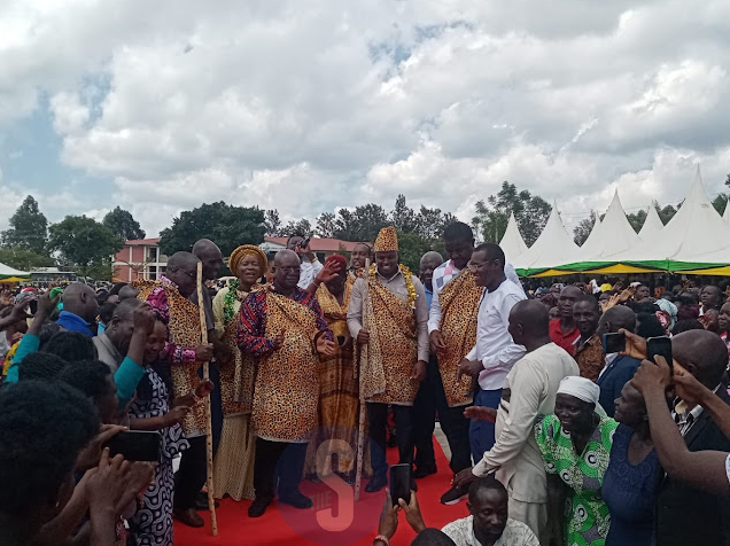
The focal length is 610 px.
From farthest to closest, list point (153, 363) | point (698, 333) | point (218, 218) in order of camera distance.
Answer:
point (218, 218), point (153, 363), point (698, 333)

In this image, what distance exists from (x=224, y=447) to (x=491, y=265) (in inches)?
101

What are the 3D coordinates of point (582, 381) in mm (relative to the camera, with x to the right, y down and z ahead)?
(1060, 530, 2985)

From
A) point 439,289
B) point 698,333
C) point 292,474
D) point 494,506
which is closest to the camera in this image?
point 698,333

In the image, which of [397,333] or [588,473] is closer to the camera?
[588,473]

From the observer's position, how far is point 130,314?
3.24 m

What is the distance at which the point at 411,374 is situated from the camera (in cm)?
524

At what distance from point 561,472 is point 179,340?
8.65 ft

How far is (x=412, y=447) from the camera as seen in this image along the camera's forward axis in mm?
5292

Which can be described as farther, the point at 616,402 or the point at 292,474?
the point at 292,474

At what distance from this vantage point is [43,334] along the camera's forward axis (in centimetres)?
382

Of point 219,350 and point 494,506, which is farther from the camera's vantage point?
point 219,350

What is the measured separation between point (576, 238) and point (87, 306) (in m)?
69.9

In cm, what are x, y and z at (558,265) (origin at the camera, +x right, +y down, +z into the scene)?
(726, -27, 2310)

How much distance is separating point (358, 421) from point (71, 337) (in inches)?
116

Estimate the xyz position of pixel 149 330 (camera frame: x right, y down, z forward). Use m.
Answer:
(-1.06, 0.28, 2.98)

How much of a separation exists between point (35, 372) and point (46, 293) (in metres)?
1.16

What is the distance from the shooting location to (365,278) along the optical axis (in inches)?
206

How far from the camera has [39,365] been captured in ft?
8.02

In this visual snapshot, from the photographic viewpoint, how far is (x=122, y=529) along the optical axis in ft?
8.36

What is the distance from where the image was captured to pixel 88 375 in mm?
2285

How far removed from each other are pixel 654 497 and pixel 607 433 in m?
0.52

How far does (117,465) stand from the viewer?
1781 millimetres
